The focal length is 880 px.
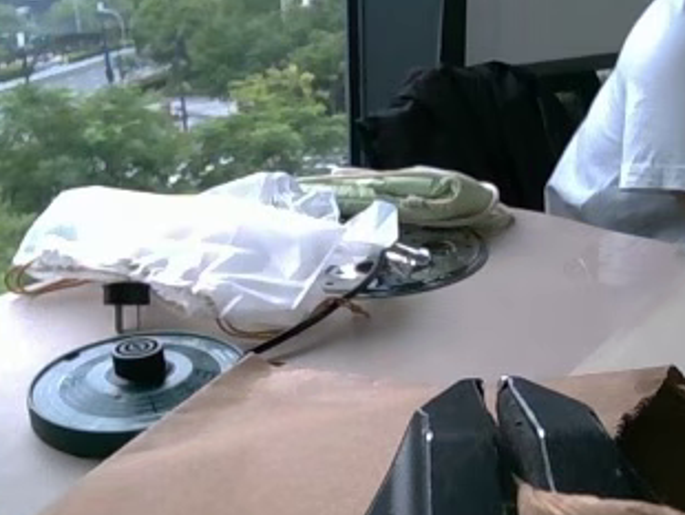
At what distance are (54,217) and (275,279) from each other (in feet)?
0.615

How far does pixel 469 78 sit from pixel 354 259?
1.928 ft

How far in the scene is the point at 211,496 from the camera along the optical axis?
0.445 ft

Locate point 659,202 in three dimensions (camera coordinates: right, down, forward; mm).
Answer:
(340, -59, 925)

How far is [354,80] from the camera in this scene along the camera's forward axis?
1504 millimetres

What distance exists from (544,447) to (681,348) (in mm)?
502

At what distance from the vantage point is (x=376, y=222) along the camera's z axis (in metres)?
0.627

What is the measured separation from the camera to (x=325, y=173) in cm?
78.6

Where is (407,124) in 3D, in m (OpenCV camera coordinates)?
(0.073, -0.145, 0.992)

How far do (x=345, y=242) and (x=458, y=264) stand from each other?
122 mm

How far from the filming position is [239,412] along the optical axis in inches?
6.68

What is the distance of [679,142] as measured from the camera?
2.848 feet

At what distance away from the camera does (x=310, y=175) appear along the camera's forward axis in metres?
0.763

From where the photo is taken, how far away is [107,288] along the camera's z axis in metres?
0.555

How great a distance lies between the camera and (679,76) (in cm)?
87.2

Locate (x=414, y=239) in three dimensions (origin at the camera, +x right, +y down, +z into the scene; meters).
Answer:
(0.059, -0.013, 0.718)
